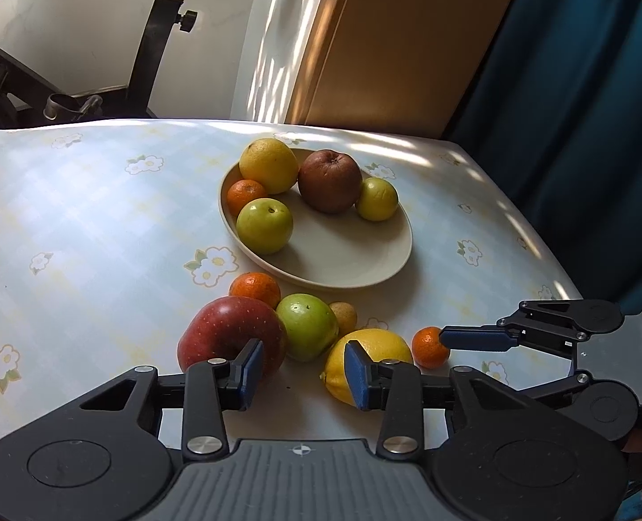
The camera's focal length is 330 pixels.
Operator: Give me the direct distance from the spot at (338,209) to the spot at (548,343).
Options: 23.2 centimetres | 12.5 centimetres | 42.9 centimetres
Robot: 23.2 centimetres
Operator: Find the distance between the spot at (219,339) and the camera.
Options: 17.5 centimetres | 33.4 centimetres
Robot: 17.5 centimetres
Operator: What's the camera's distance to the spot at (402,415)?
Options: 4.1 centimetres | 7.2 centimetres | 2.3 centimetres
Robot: 7.2 centimetres
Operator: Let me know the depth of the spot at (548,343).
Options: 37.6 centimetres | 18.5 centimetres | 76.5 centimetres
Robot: 18.5 centimetres
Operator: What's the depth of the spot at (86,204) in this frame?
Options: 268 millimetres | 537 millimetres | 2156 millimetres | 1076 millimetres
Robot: 268 millimetres
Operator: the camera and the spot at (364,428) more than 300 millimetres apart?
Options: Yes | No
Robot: No
